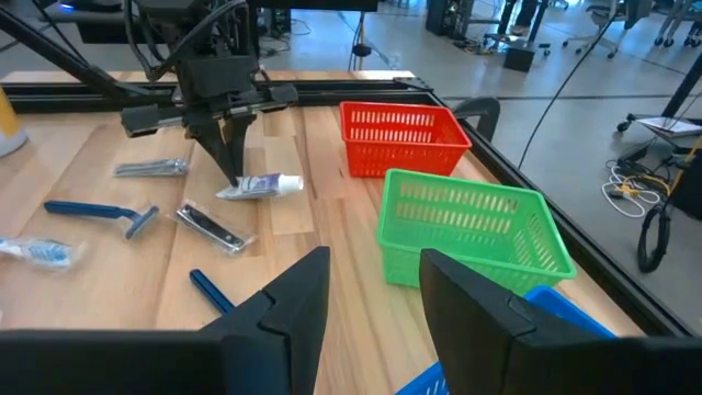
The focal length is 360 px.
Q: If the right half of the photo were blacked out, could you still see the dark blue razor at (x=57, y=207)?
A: yes
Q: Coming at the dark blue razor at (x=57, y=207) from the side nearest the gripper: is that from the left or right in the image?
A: right
